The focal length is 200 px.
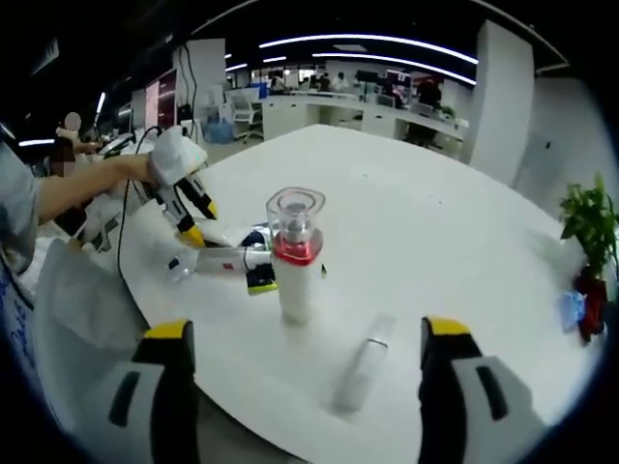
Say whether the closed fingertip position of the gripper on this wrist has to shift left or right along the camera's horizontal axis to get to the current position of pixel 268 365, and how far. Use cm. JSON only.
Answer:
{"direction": "left", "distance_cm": 5.6}

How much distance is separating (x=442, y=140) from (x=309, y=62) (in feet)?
12.795

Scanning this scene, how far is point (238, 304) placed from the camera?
253 millimetres

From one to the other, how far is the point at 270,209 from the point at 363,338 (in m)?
0.188

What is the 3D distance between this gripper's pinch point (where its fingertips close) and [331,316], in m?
0.129

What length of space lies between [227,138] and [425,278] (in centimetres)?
369.0

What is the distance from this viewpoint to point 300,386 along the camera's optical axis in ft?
0.572

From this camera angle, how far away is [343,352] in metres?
0.206

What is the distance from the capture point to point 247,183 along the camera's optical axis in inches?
20.27

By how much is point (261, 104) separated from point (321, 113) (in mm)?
1039

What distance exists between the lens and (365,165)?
0.607 metres

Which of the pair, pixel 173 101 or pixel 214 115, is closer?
pixel 173 101

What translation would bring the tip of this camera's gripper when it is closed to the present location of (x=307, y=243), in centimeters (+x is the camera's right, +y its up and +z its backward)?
(-1.2, 4.6, -3.4)

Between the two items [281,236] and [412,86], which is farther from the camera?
[412,86]

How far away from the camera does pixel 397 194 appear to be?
475 mm

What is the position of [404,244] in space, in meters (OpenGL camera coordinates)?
(0.177, -0.023, -0.342)

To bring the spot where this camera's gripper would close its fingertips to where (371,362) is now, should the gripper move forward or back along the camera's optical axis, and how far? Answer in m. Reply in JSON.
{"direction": "forward", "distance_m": 0.042}

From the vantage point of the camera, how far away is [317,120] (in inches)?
104.95

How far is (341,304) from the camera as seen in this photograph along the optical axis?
0.839 feet

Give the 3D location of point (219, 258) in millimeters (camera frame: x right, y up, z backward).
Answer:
(-132, -41, -281)

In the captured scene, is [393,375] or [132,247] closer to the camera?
[393,375]

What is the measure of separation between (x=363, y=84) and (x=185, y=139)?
5.477 metres

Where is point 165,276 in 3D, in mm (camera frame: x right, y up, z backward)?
(-241, -78, -279)

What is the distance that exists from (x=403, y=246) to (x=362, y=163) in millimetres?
378

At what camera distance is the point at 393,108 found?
8.545ft

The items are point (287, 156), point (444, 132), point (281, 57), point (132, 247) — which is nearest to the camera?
point (132, 247)

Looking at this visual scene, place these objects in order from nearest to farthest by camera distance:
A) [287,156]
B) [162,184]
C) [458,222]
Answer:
[162,184], [458,222], [287,156]
